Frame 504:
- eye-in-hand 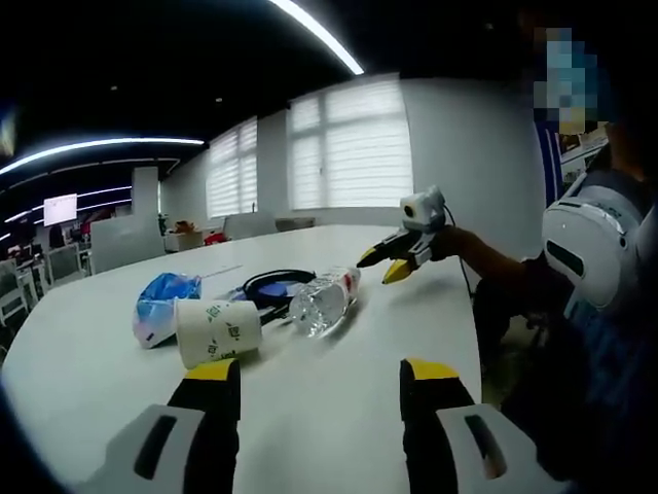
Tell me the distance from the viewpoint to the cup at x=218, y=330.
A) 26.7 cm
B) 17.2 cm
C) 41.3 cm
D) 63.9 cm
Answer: B
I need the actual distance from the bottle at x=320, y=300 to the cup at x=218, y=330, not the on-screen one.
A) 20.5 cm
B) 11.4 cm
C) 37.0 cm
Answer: B
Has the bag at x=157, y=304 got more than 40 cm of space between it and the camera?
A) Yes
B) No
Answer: B
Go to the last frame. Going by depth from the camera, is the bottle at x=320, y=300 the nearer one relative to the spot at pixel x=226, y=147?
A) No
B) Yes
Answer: B
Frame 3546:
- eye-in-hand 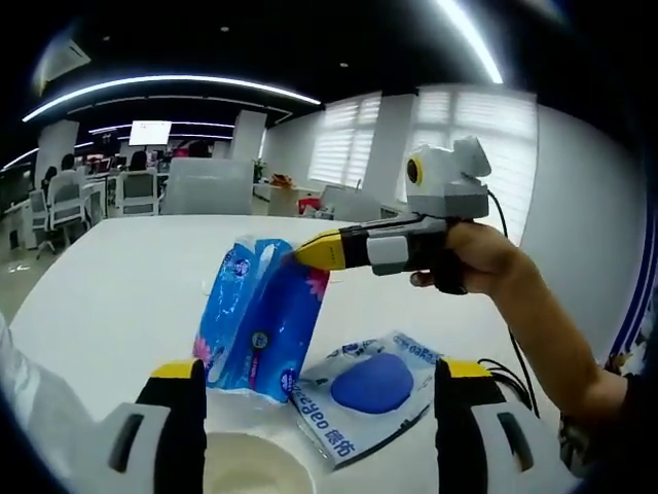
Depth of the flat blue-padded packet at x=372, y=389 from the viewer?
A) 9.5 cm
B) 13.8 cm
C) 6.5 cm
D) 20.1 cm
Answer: D
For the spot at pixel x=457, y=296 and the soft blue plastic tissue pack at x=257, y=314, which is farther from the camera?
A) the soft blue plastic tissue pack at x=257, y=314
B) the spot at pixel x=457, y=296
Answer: B
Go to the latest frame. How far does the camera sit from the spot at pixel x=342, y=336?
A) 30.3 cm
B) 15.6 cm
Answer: A
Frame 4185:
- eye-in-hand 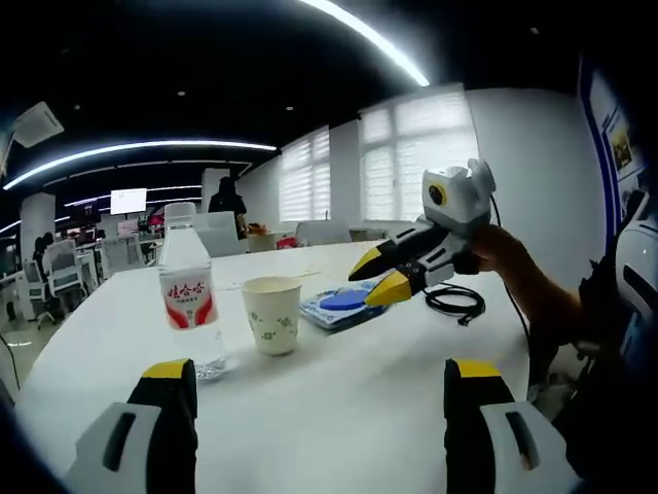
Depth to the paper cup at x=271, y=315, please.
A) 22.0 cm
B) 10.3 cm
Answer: A
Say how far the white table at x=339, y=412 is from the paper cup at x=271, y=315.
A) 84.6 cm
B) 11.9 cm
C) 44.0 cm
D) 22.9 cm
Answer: B
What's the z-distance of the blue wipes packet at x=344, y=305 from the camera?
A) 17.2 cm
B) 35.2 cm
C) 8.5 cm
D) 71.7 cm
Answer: B
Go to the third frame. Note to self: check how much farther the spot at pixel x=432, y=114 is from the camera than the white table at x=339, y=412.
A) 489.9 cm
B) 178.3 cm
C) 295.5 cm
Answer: B
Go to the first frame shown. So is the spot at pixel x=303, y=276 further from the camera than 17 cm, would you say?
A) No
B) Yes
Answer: B
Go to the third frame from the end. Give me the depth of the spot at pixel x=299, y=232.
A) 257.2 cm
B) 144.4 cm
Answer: B
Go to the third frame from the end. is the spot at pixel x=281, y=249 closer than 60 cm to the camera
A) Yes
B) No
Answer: B
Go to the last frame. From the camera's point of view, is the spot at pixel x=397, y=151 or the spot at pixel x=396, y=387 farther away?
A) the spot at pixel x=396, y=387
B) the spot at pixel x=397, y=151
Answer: B
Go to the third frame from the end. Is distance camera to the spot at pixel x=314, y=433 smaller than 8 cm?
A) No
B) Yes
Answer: A
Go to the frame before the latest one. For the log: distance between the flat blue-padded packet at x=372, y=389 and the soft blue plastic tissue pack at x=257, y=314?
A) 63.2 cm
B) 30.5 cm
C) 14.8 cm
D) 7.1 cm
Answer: C
